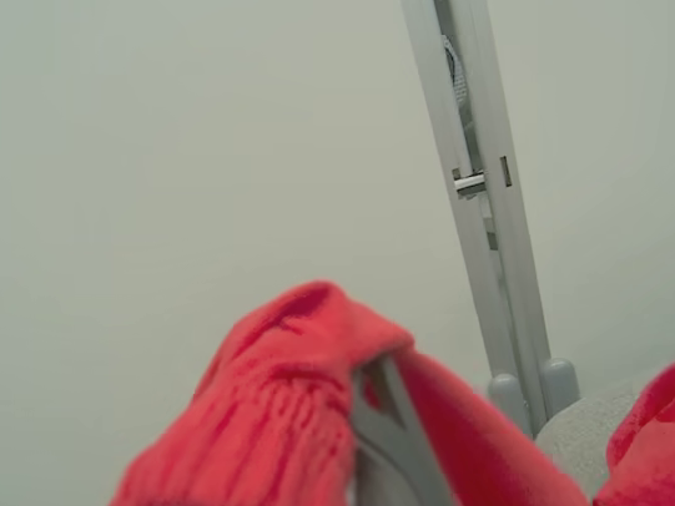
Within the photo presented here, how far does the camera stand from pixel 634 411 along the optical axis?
0.374 metres

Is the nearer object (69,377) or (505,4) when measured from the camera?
(505,4)

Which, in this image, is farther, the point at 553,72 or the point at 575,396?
the point at 575,396

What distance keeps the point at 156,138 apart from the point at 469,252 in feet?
1.239

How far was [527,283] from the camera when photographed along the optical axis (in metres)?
0.732

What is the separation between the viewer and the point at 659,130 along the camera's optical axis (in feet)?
2.277

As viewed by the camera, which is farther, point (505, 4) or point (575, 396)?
point (575, 396)

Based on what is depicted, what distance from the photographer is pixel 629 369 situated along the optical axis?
76.0 cm

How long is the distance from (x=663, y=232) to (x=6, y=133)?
0.749 metres

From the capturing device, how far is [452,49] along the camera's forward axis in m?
0.678

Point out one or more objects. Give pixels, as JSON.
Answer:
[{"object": "shorts", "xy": [265, 433]}]

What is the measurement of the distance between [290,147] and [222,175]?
0.081 m

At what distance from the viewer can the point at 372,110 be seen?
26.73 inches

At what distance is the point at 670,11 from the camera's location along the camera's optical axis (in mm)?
665

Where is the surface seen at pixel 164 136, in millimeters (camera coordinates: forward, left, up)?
(672, 191, 127)

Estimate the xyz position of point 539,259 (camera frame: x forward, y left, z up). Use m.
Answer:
(0.724, -0.235, -0.009)

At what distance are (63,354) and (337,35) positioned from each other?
0.489m

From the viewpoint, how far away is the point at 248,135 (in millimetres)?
676
